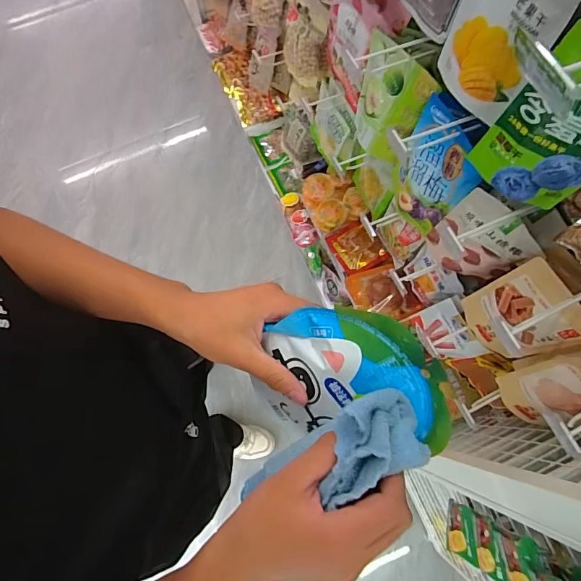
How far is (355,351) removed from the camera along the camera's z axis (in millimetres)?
308

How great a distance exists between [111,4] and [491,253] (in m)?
2.42

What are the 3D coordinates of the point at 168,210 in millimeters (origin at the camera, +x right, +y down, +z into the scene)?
(-527, -344, 1788)

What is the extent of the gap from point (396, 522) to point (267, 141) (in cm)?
156.7

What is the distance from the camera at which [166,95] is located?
6.269ft

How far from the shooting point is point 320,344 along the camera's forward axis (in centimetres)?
32.2

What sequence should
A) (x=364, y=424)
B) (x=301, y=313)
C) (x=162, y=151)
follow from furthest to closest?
(x=162, y=151)
(x=301, y=313)
(x=364, y=424)

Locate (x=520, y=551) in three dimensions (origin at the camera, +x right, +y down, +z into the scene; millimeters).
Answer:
(338, 382, 609)

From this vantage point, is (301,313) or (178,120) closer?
(301,313)

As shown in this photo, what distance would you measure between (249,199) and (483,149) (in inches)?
46.58

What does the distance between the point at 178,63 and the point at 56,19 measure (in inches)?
37.19

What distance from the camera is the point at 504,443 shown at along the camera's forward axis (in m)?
0.89

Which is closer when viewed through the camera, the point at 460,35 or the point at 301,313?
the point at 301,313

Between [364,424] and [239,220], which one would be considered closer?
[364,424]

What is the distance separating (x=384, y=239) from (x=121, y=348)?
35.31 inches

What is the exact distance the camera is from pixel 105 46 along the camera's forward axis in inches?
83.66

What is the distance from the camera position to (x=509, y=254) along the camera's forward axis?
2.364ft

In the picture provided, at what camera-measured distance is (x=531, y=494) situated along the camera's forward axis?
0.56m

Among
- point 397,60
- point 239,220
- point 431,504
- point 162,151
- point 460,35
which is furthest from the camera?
point 162,151

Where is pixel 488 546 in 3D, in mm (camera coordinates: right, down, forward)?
(353, 456, 739)

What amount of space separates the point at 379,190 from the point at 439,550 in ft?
3.64

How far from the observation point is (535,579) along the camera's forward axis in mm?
555

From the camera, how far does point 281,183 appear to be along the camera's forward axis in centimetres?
157.0
